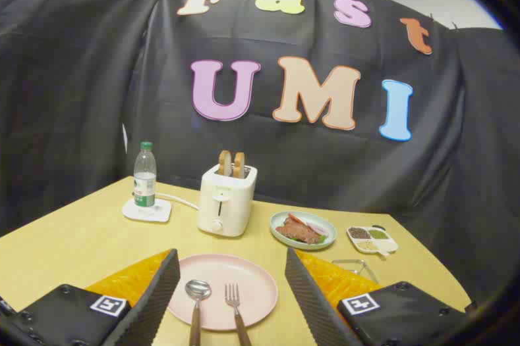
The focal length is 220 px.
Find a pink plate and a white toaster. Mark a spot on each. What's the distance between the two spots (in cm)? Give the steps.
Pink plate: at (223, 270), depth ≈ 38.9 cm
White toaster: at (225, 197), depth ≈ 48.4 cm
Offset across the image ≈ 15.8 cm
Depth offset = 48.4 - 38.9 = 9.5 cm
Total distance = √(offset across the image² + depth offset²) = √(15.8² + 9.5²) = 18.4 cm
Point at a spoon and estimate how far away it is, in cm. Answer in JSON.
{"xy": [196, 286], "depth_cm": 32.4}
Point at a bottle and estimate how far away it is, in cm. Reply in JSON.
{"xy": [144, 166], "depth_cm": 52.4}
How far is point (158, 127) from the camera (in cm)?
95.9
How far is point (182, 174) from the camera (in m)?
0.972
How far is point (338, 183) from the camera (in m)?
0.850
